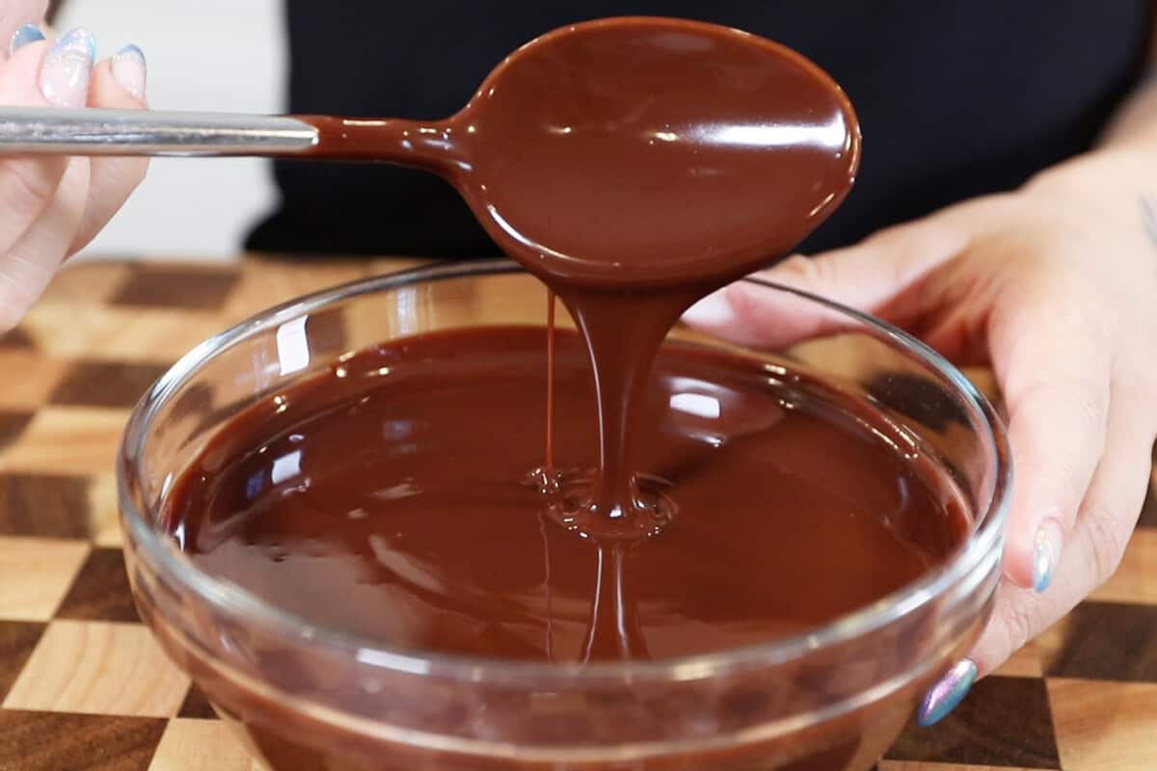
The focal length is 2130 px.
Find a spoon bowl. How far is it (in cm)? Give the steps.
Location: (652, 152)
Edge pixels: (450, 167), (856, 146)
Size in the image = √((856 - 450)² + (167 - 146)²) = 407 px
True size ≈ 7.2 cm
Distance = focal length × true size / size in the image = 2130 × 7.2 / 407 = 37.7 cm
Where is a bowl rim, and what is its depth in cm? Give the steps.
Location: (497, 667)
Edge pixels: (122, 493), (997, 543)
Size in the image = √((997 - 122)² + (543 - 493)²) = 876 px
True size ≈ 13.5 cm
Distance = focal length × true size / size in the image = 2130 × 13.5 / 876 = 32.8 cm
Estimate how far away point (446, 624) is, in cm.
34.9
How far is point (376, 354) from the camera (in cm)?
43.4
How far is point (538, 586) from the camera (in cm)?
35.8
